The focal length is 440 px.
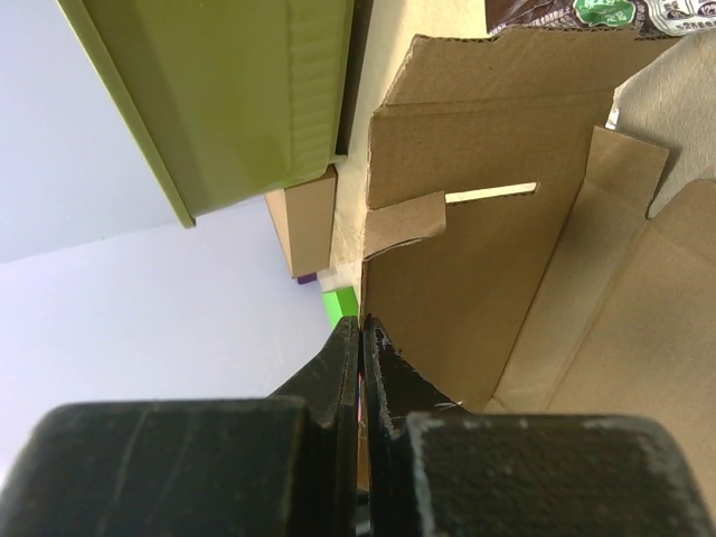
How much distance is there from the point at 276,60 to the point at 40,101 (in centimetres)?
50.5

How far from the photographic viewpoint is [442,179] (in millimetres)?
130

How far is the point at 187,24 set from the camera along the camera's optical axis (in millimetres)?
231

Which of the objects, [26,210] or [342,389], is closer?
[342,389]

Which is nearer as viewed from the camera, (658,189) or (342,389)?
(342,389)

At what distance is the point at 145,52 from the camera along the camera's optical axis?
0.764ft

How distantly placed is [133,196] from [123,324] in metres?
0.245

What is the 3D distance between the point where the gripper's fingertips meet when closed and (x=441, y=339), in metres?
0.045

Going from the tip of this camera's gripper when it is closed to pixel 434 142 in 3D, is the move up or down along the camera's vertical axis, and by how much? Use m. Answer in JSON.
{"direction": "up", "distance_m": 0.054}

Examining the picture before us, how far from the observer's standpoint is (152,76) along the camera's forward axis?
0.813 ft

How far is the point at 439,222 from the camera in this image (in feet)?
0.421

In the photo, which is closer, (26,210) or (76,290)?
(26,210)

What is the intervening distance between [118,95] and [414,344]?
0.701 ft

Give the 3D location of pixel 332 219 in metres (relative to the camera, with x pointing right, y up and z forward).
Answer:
(-0.045, 0.074, 0.584)

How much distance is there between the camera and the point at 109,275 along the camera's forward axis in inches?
34.08

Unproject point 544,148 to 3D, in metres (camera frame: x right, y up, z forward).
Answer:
(0.055, 0.040, 0.136)

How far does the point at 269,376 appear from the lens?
2.699 ft

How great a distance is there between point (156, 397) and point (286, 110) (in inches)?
25.85

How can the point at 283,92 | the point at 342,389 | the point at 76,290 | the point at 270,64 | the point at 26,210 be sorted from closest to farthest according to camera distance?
the point at 342,389, the point at 270,64, the point at 283,92, the point at 26,210, the point at 76,290

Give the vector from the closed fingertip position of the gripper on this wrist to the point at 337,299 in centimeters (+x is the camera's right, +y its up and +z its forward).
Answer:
(-3.8, -1.4, 44.6)

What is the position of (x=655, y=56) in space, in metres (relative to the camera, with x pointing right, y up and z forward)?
(0.080, 0.060, 0.120)

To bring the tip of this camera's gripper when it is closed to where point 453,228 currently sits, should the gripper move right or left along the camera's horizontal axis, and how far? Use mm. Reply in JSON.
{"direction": "right", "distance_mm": 30}

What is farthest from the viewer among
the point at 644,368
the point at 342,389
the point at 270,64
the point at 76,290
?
the point at 76,290

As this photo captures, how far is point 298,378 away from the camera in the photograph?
9.3cm

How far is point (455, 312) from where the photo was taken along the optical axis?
0.174m

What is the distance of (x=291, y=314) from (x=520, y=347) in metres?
0.707

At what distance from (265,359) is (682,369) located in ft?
2.510
